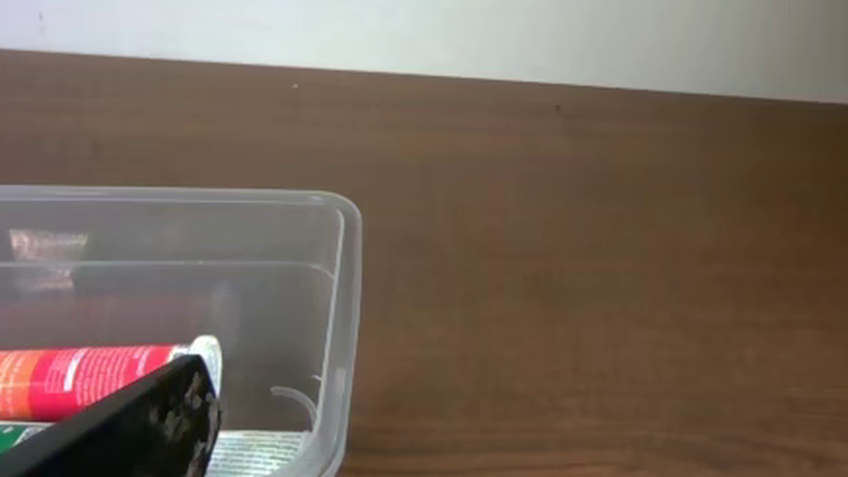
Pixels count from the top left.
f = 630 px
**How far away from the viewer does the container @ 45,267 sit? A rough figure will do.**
10 inches.

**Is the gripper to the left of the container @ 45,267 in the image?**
No.

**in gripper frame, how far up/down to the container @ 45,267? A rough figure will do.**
3 inches down.

